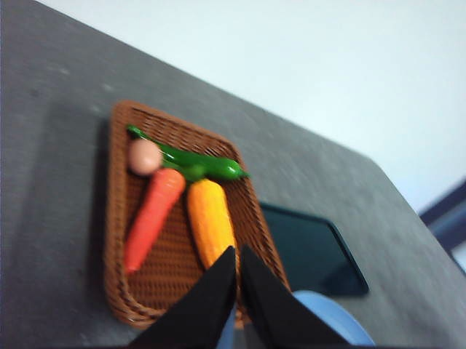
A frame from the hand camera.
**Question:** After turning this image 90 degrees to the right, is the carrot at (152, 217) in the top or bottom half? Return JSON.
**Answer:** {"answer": "top"}

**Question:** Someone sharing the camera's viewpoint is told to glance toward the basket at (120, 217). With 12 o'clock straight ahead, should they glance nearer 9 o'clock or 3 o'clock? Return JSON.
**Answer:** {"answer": "9 o'clock"}

